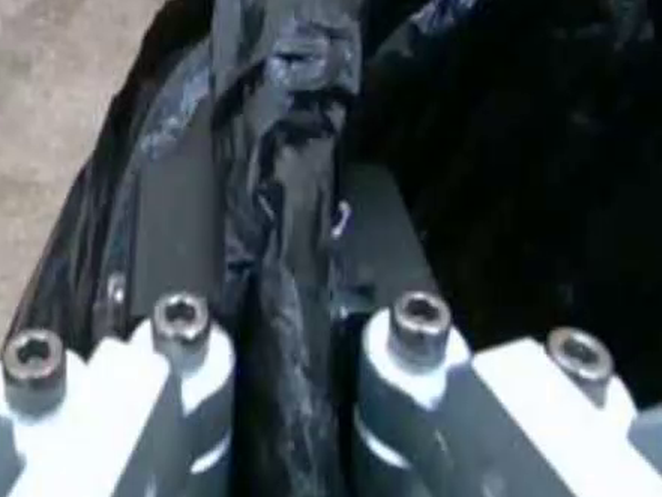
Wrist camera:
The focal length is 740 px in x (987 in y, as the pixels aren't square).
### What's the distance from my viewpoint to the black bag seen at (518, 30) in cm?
It's 18.7 cm away.

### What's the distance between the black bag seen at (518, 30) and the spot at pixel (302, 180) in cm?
Roughly 10.5 cm in a straight line.

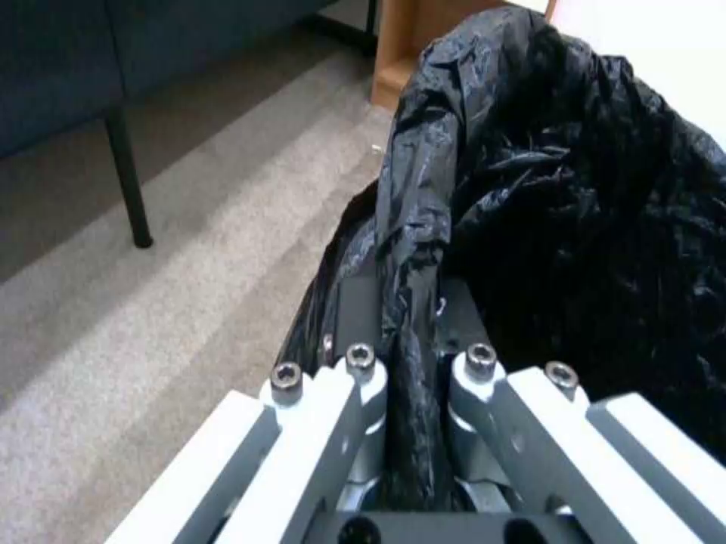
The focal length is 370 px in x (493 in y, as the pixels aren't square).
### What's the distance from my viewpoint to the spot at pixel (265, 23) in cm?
It's 71.1 cm away.

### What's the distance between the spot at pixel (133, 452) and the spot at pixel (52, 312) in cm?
Roughly 21.3 cm in a straight line.

